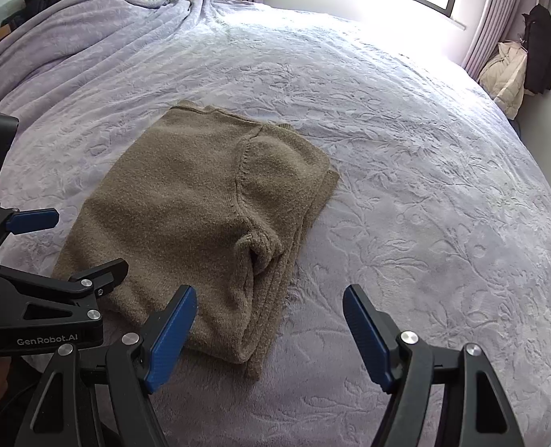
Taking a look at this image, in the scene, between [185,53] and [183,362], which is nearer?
[183,362]

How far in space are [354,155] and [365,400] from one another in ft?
0.958

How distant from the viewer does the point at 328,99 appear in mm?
409

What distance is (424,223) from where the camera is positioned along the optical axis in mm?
252

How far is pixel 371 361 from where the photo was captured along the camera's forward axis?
0.074 metres

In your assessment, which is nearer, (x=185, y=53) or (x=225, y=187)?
(x=225, y=187)

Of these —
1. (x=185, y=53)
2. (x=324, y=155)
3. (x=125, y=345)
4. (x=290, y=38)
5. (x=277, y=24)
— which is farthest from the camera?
(x=277, y=24)

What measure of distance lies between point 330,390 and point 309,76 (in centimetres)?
53.5

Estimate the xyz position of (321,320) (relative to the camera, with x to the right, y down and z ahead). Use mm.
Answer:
(37, 78, 183)

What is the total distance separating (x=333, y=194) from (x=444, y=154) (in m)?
0.267

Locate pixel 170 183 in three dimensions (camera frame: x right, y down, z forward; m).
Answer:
(-0.100, -0.039, 0.217)

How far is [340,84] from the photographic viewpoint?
447mm

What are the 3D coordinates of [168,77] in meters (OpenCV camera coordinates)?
(-0.237, -0.328, 0.436)

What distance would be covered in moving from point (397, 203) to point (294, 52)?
1.698 ft

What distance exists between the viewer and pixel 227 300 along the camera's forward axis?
15.7cm

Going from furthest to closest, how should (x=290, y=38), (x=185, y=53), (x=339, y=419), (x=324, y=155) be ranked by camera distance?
(x=290, y=38) > (x=185, y=53) > (x=324, y=155) > (x=339, y=419)

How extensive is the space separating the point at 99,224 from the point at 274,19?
1.178 meters

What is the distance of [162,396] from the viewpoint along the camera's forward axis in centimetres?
13.6

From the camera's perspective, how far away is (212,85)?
40.8 cm

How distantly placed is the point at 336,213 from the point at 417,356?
194 mm

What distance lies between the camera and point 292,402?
144mm

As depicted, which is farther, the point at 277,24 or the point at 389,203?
the point at 277,24

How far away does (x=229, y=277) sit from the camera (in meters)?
0.167
